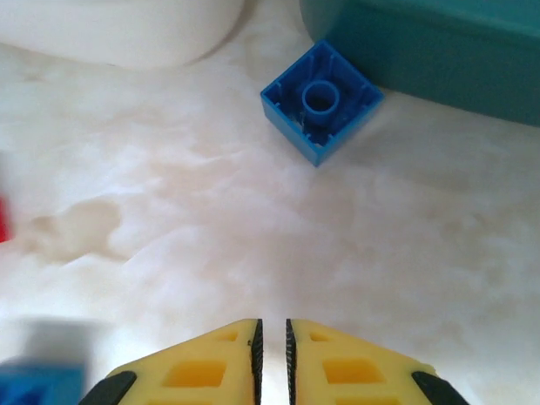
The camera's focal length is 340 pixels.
From this vantage point, how far off is the upturned blue brick at (321, 100), in cm? Just the number.
Answer:
13
Point (279, 316) — depth, in cm? Just the number.
Answer:
13
At what distance from the camera does point (456, 166) appear, in cm? Just the number.
Answer:
14
